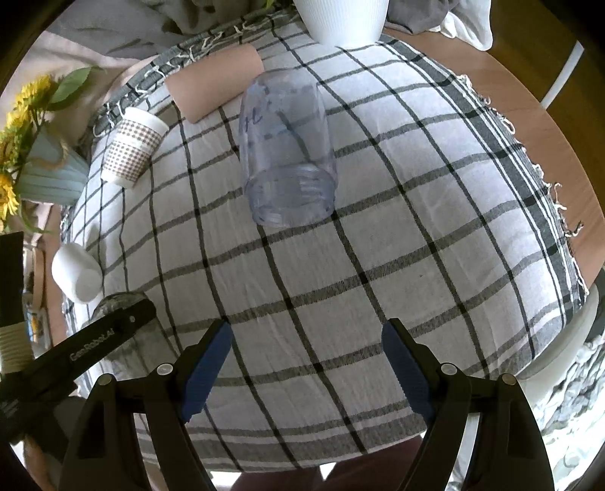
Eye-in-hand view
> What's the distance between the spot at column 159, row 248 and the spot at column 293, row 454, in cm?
roughly 23.5 cm
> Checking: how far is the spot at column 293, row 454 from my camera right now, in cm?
Roughly 14.9 cm.
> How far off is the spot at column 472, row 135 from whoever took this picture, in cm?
I'd say 16.6 cm.
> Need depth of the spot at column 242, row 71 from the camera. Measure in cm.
Maybe 18.9 cm.
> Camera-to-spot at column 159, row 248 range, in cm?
It's roughly 20.6 cm from the lens.
